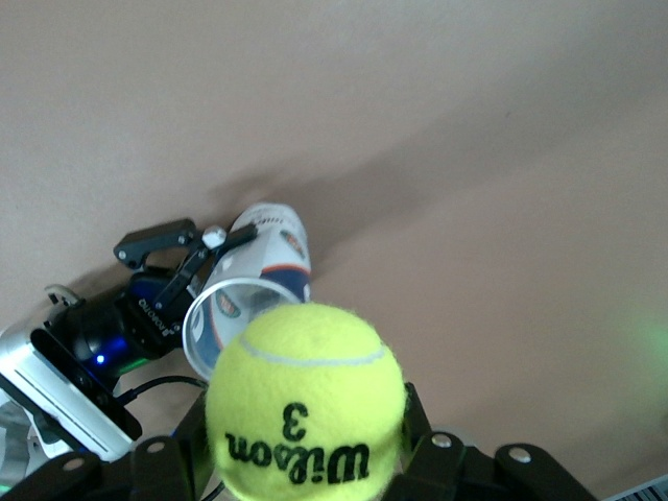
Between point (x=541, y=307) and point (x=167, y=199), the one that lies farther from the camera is point (x=541, y=307).
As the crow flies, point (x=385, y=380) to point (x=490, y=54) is 36.4 cm.
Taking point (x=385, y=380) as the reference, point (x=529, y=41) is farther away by 25.3 cm.
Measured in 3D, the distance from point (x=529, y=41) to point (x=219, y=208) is 34.1 cm.
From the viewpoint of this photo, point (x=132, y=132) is 38.6 cm away.
